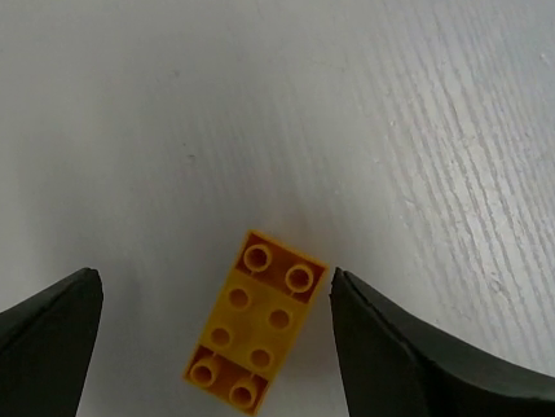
How far away does point 379,203 sit from the point where this was shot? Roughly is fine. Tell me briefly.

0.19 m or so.

How far away does point 443,7 sit from the point where this was shot? Roughly is fine. Tell me briefly.

0.19 m or so.

How far away does point 347,45 sit from the point where this was shot? Roughly is fine. Tell me briefly.

0.19 m or so.

How far away does point 402,398 sit from the point where this was shot? Roughly is fine. Tell me briefly.

0.09 m or so.

